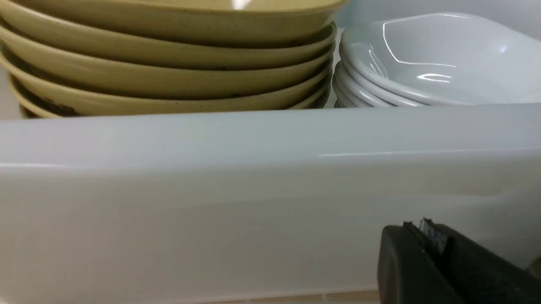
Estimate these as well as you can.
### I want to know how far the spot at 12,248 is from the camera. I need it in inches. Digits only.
5.5

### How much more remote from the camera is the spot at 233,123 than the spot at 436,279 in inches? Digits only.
2.0

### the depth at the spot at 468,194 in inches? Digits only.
5.4

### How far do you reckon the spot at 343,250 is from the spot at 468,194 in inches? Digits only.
2.1

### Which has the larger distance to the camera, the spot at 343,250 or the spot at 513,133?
spot at 343,250

